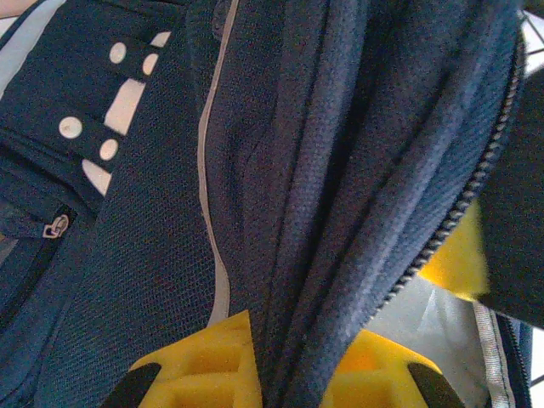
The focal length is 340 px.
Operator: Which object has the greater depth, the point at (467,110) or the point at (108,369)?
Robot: point at (108,369)
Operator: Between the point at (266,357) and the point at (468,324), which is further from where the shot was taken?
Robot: point at (468,324)
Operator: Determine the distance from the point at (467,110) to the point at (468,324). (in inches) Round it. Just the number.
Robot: 12
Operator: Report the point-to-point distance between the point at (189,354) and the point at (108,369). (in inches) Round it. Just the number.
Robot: 4
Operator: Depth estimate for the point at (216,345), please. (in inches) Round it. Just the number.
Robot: 3
